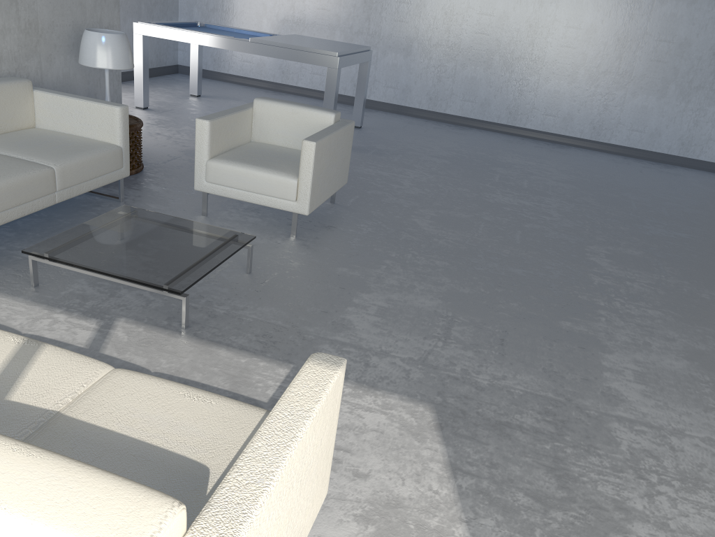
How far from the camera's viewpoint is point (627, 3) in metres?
6.83

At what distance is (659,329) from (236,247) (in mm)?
2216

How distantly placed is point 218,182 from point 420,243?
130 centimetres

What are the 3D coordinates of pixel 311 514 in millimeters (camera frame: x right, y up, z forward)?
(-114, -602, 1515)

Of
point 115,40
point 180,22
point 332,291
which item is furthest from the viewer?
point 180,22

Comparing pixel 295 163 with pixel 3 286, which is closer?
pixel 3 286

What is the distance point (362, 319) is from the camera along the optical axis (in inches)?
115

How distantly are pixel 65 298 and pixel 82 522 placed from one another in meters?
2.05

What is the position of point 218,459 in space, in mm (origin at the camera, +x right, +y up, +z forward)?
(-320, -441, 1429)

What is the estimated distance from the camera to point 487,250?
394cm

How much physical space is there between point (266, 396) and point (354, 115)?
500cm

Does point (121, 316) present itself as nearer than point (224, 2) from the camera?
Yes

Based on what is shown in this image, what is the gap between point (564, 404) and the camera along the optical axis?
8.18 ft

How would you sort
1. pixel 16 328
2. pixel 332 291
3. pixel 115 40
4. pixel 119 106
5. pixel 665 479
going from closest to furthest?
pixel 665 479, pixel 16 328, pixel 332 291, pixel 119 106, pixel 115 40

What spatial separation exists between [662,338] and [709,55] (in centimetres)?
508

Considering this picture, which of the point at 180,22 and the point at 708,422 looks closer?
the point at 708,422

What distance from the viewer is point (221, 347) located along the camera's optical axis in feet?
8.34

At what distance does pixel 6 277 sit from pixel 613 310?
305cm

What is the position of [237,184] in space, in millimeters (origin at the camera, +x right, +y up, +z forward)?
(-713, 498, 3664)

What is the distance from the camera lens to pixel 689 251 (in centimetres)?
447

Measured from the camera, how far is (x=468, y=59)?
24.6 feet

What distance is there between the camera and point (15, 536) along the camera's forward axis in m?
0.90

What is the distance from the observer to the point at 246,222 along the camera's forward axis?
3.85m
